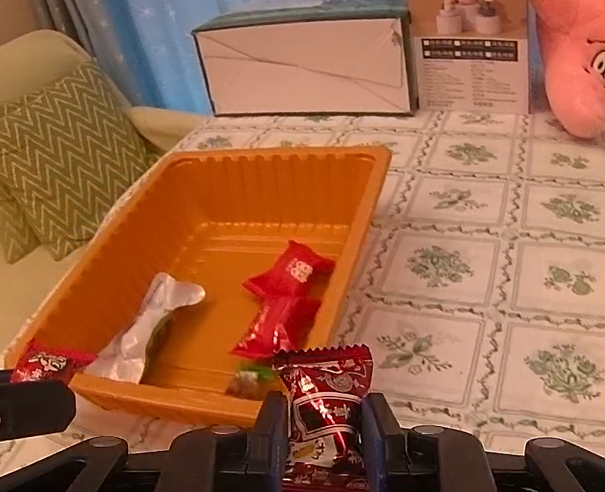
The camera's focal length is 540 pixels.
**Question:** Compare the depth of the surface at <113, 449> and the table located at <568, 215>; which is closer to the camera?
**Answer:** surface at <113, 449>

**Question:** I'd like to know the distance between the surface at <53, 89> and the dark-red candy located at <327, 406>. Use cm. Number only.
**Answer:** 132.4

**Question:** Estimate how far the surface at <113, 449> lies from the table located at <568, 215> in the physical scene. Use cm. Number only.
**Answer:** 43.4

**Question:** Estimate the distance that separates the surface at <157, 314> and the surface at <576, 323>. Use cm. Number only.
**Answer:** 30.4

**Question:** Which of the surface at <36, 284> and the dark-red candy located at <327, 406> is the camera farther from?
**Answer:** surface at <36, 284>

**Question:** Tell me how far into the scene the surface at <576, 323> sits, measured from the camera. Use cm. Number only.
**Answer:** 34.3

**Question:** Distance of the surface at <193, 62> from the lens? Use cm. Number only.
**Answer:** 132.7

